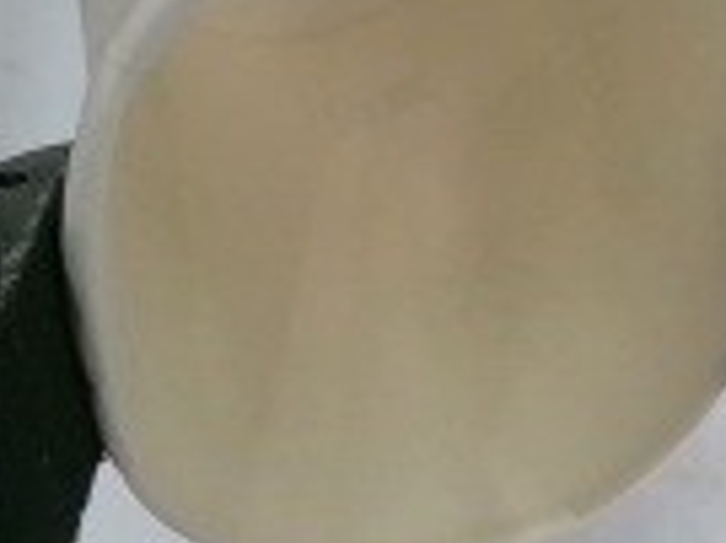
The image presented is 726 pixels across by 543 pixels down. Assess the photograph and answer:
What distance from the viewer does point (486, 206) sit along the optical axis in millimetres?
128

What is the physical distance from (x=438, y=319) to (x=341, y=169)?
0.03 metres

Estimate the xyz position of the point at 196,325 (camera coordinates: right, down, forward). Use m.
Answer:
(-0.015, 0.005, 0.107)

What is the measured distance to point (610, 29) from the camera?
109 millimetres

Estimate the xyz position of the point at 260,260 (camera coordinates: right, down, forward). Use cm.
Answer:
(-1.1, -0.1, 12.2)

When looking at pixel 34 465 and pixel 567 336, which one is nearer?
pixel 34 465

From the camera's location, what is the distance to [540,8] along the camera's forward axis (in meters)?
0.12

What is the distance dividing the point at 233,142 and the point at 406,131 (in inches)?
0.81

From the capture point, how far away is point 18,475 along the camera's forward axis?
8.0cm

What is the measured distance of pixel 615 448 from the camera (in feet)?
0.36

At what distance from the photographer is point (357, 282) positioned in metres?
0.13

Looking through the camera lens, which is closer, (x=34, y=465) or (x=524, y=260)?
(x=34, y=465)

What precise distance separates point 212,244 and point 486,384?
0.102ft

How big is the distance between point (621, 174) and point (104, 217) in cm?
5.3

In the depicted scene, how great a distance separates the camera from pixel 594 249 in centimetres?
11.7

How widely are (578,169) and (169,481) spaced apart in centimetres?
5.2

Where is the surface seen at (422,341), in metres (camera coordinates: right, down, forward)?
(0.006, 0.007, 0.121)

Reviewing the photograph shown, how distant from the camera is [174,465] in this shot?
0.316 feet

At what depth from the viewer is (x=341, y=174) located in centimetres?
13.7

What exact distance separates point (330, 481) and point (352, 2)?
7.1 centimetres
